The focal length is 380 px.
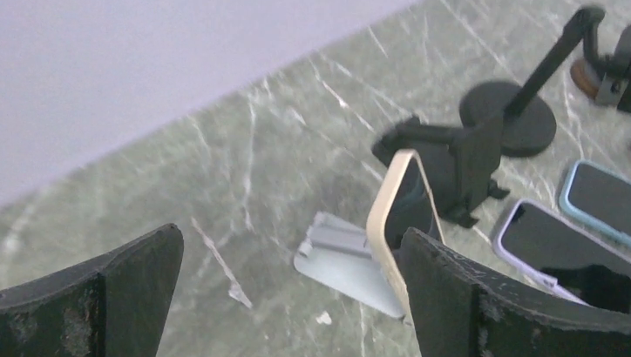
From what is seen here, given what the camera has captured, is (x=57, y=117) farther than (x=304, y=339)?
Yes

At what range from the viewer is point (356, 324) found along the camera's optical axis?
32.6 centimetres

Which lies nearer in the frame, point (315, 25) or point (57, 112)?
point (57, 112)

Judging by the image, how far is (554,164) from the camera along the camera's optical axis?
440 mm

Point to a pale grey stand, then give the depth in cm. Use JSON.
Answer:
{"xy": [334, 258], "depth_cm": 33.8}

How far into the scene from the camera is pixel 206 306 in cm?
32.1

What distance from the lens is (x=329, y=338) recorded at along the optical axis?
1.041ft

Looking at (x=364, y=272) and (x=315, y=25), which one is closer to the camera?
(x=364, y=272)

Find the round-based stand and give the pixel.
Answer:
[509,121]

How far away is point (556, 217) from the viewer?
38.9cm

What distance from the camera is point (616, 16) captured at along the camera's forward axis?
61.0 cm

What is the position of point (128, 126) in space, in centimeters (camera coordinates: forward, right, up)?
(39.5, -19.9, 5.5)

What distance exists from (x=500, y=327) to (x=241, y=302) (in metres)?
0.284

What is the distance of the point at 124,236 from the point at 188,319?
0.103m

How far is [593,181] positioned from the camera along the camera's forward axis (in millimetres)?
416

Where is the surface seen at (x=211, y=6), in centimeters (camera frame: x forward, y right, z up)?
(36.6, -10.2, 16.7)

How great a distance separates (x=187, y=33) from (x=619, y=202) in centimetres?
48.1

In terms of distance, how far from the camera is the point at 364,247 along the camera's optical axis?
31.3cm

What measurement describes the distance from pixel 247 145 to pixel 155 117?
10.6 centimetres

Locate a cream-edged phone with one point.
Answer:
(397, 231)
